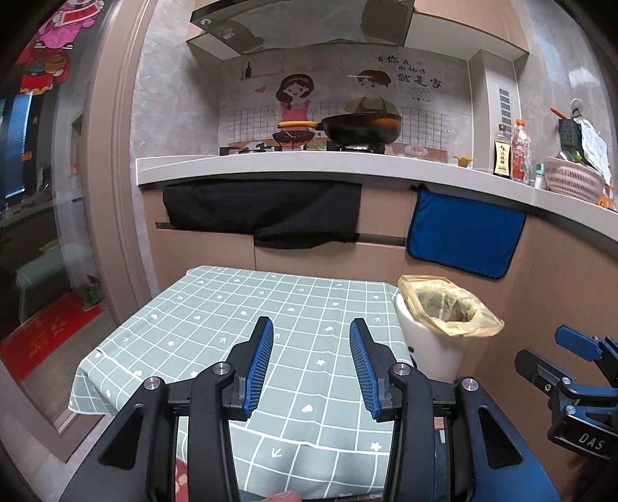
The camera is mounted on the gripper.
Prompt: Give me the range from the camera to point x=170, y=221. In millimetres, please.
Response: About 735 mm.

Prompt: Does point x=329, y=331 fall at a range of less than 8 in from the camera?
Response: No

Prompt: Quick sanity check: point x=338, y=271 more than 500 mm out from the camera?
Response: Yes

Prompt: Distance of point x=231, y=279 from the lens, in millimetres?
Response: The depth is 645 mm.

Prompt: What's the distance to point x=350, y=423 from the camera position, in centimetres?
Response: About 25.9 cm.

